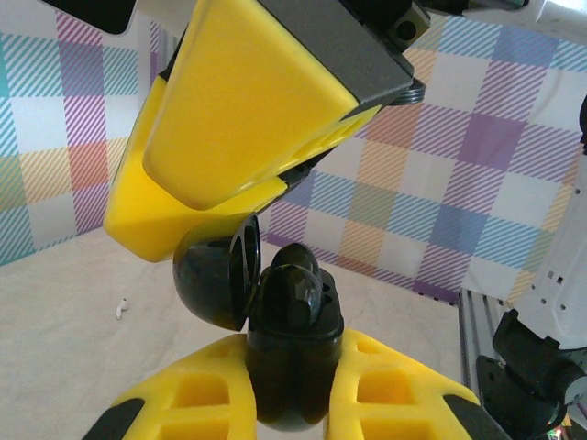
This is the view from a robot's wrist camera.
Tell me the distance from the viewpoint to the charging case at (292, 367). Report lengths in inches. Tell me briefly.
Answer: Depth: 2.6 inches.
Estimate the camera's range to the spot at (258, 112). Report lengths in inches. Tell me briefly.
Answer: Close to 2.5 inches.
Do you think the spot at (209, 253) or the spot at (330, 197) is closer to the camera? Tell me briefly.
Answer: I'd say the spot at (209, 253).
